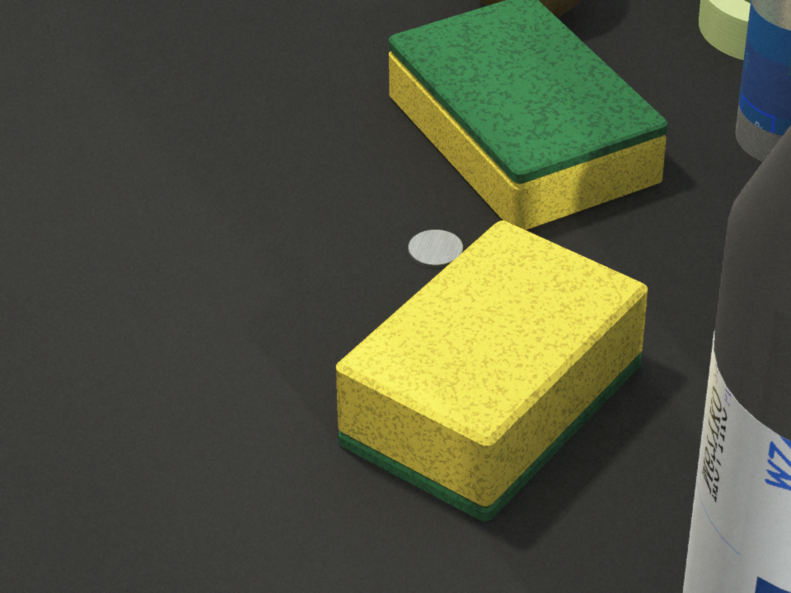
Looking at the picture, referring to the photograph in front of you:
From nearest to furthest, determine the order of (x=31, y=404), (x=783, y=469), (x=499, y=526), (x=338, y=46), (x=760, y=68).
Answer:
(x=783, y=469) < (x=499, y=526) < (x=31, y=404) < (x=760, y=68) < (x=338, y=46)

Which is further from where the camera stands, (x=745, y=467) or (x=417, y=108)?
(x=417, y=108)

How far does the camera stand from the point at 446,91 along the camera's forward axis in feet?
2.661

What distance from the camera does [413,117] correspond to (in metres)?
0.841

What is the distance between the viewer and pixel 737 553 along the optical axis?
1.746ft

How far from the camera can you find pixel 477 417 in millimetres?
665

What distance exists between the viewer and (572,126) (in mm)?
793

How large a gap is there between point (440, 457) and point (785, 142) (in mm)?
224

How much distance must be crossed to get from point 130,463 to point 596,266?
0.170 m

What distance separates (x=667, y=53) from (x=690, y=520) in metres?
0.265

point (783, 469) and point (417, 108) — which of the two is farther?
point (417, 108)

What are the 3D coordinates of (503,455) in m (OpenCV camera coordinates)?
(0.034, 0.050, 0.668)

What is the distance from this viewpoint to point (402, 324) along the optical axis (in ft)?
2.292

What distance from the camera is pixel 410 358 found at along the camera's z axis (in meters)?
0.686

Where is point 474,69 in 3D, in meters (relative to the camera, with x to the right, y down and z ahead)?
(0.030, -0.088, 0.822)

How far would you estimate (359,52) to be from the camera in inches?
34.79

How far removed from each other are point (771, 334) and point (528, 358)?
0.207 meters
